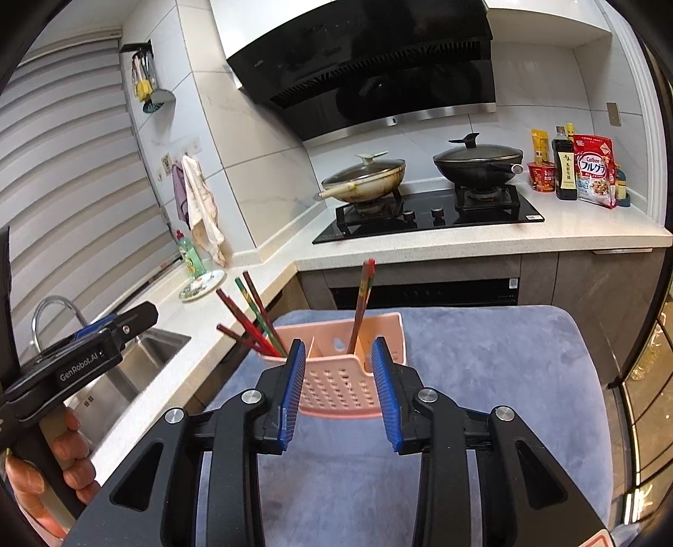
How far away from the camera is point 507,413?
2.44 inches

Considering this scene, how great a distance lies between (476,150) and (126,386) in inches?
54.62

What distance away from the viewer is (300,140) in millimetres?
1130

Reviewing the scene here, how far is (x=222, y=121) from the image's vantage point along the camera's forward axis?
70.2 centimetres

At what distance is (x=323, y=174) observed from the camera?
123.8 cm

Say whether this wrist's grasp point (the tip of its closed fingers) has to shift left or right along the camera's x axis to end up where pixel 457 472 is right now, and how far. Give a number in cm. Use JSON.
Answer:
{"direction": "right", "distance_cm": 2.9}

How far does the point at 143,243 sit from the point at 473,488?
4.112 feet

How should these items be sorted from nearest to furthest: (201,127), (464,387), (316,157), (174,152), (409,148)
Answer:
(464,387)
(201,127)
(174,152)
(409,148)
(316,157)

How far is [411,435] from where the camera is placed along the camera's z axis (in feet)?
0.21

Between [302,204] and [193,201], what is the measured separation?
1.632 ft

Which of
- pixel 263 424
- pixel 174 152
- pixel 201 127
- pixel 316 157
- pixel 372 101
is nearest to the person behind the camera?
pixel 263 424

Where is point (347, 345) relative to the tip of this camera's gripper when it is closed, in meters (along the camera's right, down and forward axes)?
(0.011, 0.050, 0.222)

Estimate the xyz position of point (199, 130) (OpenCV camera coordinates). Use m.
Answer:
(-0.464, -0.508, 0.672)

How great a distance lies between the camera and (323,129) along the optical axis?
102.3 centimetres

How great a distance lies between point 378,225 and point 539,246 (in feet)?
1.69

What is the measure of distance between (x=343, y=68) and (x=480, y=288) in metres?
0.85

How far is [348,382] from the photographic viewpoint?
0.31 metres

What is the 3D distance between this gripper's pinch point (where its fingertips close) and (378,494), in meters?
0.26

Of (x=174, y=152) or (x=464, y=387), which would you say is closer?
(x=464, y=387)

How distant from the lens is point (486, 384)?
0.33 metres

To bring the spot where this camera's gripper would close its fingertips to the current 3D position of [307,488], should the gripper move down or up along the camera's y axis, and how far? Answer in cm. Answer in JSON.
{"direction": "down", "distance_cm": 24.2}

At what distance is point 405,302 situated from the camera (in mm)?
777

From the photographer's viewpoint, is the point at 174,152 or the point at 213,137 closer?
the point at 213,137

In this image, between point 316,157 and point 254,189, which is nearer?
point 254,189

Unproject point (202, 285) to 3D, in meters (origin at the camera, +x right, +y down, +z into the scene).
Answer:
(-0.501, 0.010, 0.874)

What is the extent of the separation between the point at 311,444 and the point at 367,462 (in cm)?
9.2

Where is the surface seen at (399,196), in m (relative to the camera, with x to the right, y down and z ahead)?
(0.252, -0.354, 1.008)
